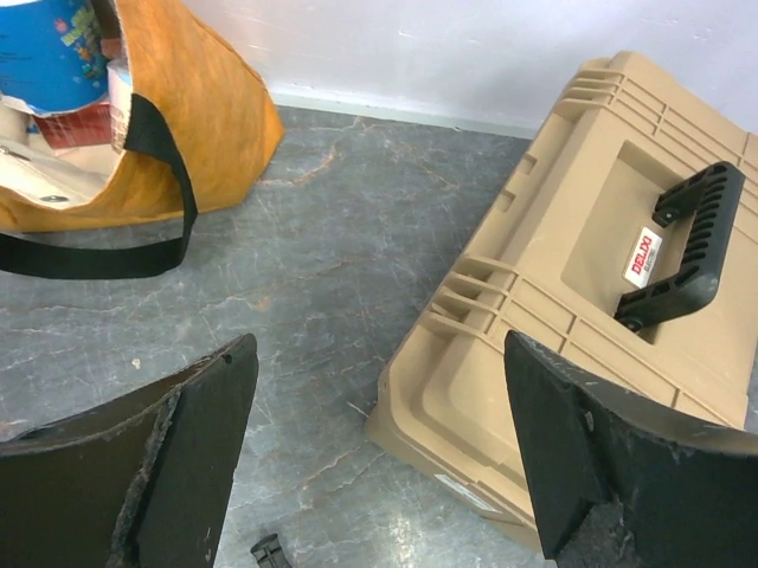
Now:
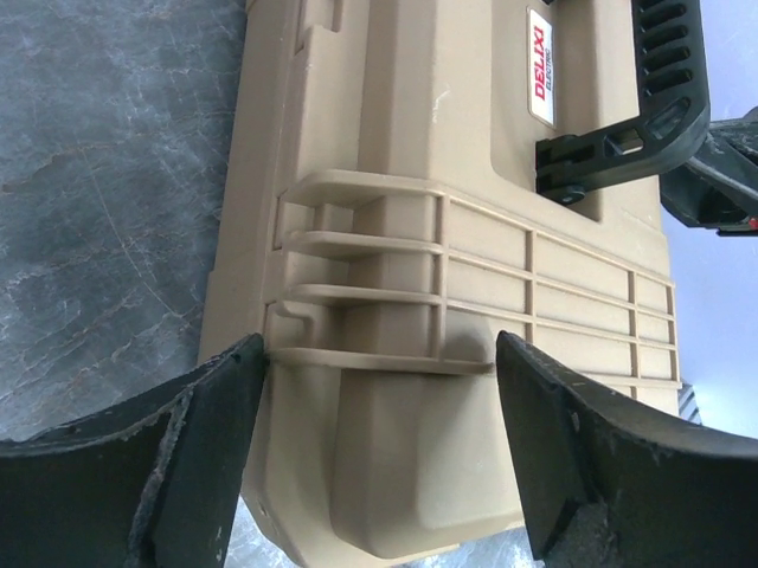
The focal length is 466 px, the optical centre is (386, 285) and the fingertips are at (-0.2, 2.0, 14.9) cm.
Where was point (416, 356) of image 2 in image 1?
[477, 330]
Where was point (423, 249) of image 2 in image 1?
[499, 290]
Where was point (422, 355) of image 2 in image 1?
[480, 331]
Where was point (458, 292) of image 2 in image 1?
[512, 318]
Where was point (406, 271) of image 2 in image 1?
[488, 298]
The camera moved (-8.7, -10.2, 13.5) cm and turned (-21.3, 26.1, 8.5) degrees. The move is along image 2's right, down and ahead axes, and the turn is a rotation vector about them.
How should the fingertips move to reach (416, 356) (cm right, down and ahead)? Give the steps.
In image 1: (477, 330)
Lens distortion: small
Corrected for the turn = (477, 330) rotated by (21.3, -26.1, -8.5) degrees = (250, 152)
Shift in y = 152 - 356 = -204 px
Pixels from centre = 152 - 285 = -133 px
Depth = (focal length * move down - pixels from centre * move ahead) / shift = (466 * (-10.2) - (-133) * 13.5) / (-204) = (-4753.2 - (-1795.5)) / (-204) = -2957.7 / (-204) = 14.5 cm
Right of the camera = (x - centre x) * depth / focal length = (416 - 386) * 14.5 / 466 = 0.9 cm
Down from the camera = (y - centre y) * depth / focal length = (356 - 285) * 14.5 / 466 = 2.2 cm
From the fingertips = (right, down, depth) - fingertips = (0.9, 2.2, 14.5) - (-0.2, 2.0, 14.9) = (1.1, 0.2, -0.4) cm
Would the fingertips close on that exact spot? yes
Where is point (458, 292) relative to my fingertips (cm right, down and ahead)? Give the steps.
In image 1: (512, 318)
Lens distortion: small
Corrected for the turn = (512, 318) rotated by (21.3, -26.1, -8.5) degrees = (285, 135)
Shift in x = 285 - 458 = -173 px
Pixels from centre = 285 - 386 = -101 px
Depth = (focal length * move right - pixels from centre * move ahead) / shift = (466 * (-8.7) - (-101) * 13.5) / (-173) = (-4054.2 - (-1363.5)) / (-173) = -2690.7 / (-173) = 15.6 cm
Right of the camera = (x - centre x) * depth / focal length = (458 - 386) * 15.6 / 466 = 2.4 cm
Down from the camera = (y - centre y) * depth / focal length = (292 - 285) * 15.6 / 466 = 0.2 cm
From the fingertips = (right, down, depth) - fingertips = (2.4, 0.2, 15.6) - (-0.2, 2.0, 14.9) = (2.6, -1.8, 0.7) cm
Would the fingertips close on that exact spot? no
